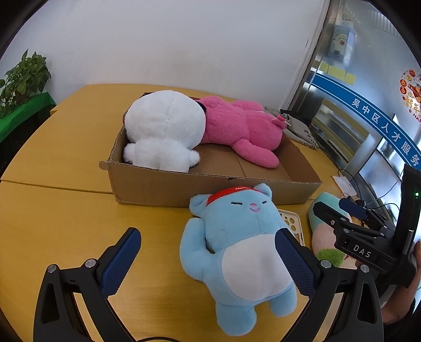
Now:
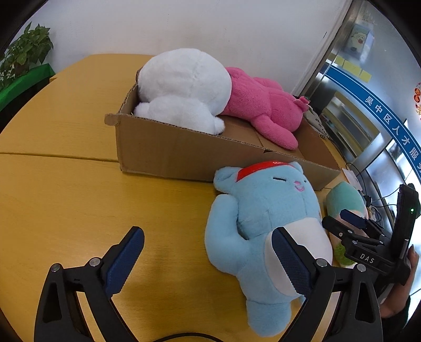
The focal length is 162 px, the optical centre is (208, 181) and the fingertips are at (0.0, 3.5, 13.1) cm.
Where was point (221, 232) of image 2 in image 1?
[191, 247]
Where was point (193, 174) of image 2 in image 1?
[172, 202]
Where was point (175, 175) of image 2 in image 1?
[158, 203]
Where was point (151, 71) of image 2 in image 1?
[133, 117]
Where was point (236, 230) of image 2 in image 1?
[204, 245]
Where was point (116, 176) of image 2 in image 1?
[112, 205]
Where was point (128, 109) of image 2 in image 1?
[117, 151]
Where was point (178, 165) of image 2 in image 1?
[159, 196]
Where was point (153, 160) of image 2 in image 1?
[140, 193]
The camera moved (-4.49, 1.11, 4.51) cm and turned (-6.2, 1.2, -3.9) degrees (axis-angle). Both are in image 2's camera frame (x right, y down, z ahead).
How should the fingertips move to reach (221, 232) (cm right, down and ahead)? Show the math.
In image 1: (191, 247)
Lens distortion: too large to triangulate
Depth by eye: about 15.4 cm
Right of the camera: about 1.3 cm
Down from the camera: about 5.0 cm
Offset = (right, down, depth) - fingertips = (1.3, 5.0, 15.4) - (0.0, 3.5, 13.1) = (1.3, 1.5, 2.3) cm
Would closing now pinch that exact spot? no
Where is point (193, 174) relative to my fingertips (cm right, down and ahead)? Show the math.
In image 1: (172, 202)
Lens distortion: small
Corrected for the turn = (172, 202) rotated by (6.2, -1.2, 3.9) degrees = (168, 182)
Parallax in x = 168 - 193 = -25 px
Pixels from centre = 168 - 208 = -40 px
Depth = (focal length * move right - pixels from centre * move ahead) / parallax = (162 * (-4.49) - (-40) * 4.51) / (-25) = (-727.38 - (-180.4)) / (-25) = -546.98 / (-25) = 21.9 cm
Right of the camera = (x - centre x) * depth / focal length = (193 - 208) * 21.9 / 162 = -2.0 cm
Down from the camera = (y - centre y) * depth / focal length = (174 - 181) * 21.9 / 162 = -0.9 cm
Offset = (right, down, depth) - fingertips = (-2.0, -0.9, 21.9) - (0.0, 3.5, 13.1) = (-2.0, -4.4, 8.8) cm
Would closing now pinch that exact spot? no
